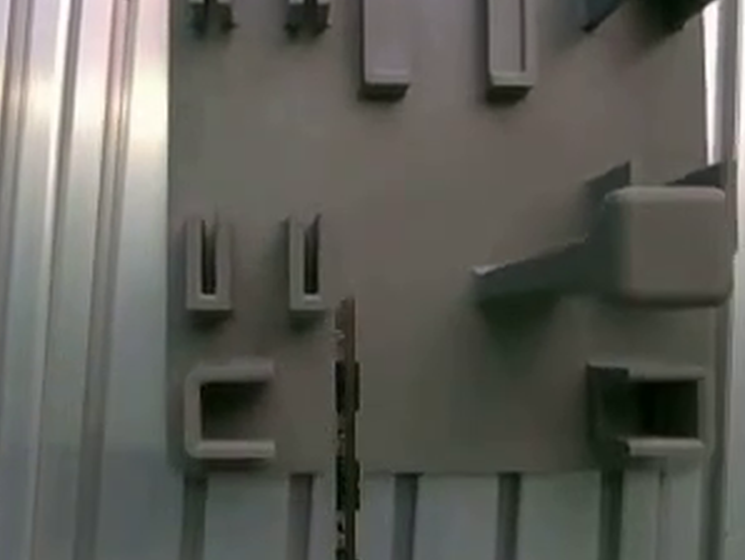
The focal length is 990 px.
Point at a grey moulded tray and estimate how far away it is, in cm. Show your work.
Position in the image: (438, 111)
Opposite edges: (171, 184), (728, 184)
Apparent span = 728 − 171 = 557 px
Real span ≈ 19.9 cm
Distance from the camera = focal length × real span / apparent span = 990 × 19.9 / 557 = 35.4 cm
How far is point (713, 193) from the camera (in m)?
0.238
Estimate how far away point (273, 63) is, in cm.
37.4
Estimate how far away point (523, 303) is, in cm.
35.9
